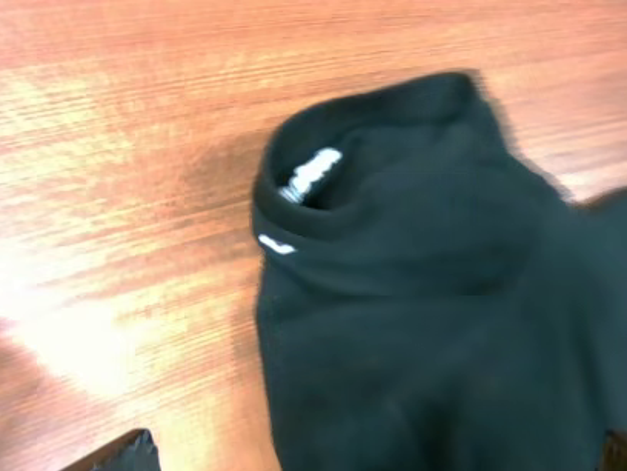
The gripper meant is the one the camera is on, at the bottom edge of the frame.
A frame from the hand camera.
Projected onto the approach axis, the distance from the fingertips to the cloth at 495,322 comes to 14.8 cm.
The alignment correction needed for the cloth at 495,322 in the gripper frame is 5.8 cm right and 6.0 cm down.
